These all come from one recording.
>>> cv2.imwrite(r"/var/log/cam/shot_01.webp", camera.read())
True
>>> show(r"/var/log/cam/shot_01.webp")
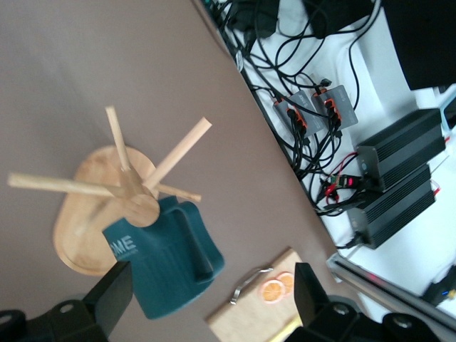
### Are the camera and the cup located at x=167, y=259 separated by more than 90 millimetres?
yes

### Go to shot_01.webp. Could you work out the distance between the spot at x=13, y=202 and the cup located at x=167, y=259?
335 millimetres

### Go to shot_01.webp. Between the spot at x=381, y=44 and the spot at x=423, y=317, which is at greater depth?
the spot at x=381, y=44

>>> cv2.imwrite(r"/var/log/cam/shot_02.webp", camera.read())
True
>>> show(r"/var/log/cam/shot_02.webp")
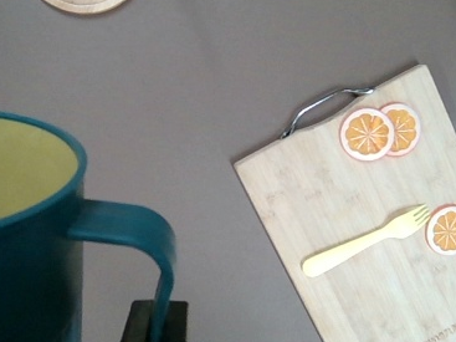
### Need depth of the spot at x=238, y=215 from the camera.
550 millimetres

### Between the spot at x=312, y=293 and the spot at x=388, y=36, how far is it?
301 millimetres

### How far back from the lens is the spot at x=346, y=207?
552 millimetres

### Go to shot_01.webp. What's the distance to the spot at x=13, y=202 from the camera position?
403 millimetres

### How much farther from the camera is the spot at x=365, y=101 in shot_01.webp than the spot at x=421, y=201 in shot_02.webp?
91 millimetres

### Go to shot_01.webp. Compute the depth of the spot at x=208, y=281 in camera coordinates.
226 millimetres

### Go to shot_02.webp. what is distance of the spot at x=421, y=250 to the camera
575 millimetres

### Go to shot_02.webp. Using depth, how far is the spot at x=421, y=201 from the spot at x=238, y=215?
210 millimetres

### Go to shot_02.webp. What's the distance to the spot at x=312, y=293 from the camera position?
563 millimetres

